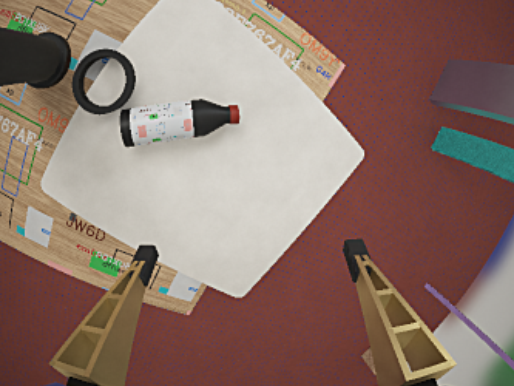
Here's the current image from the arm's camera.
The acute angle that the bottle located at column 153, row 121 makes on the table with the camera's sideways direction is 2°.
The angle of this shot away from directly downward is 28°.
